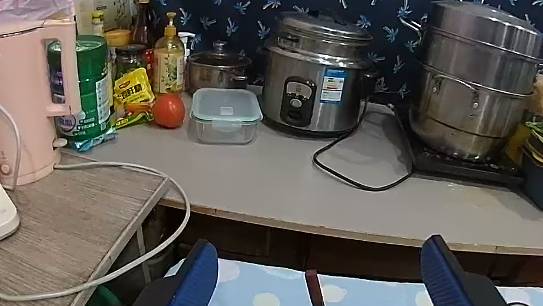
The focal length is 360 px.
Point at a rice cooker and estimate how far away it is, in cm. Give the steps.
Location: (316, 80)
Endpoints: (306, 135), (325, 19)
Size in the image = sqrt((325 - 306)^2 + (135 - 19)^2) = 118 px
Real size: about 26.1 cm
Depth = focal length * real size / size in the image = 360 * 26.1 / 118 = 79.6 cm
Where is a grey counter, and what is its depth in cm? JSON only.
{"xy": [293, 187], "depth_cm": 63.7}
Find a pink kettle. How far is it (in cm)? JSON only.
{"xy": [24, 98], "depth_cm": 40.6}
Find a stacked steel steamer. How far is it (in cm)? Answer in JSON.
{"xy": [475, 80], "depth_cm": 66.8}
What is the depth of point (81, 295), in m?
0.30
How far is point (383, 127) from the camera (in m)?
0.97
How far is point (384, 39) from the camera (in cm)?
101.5
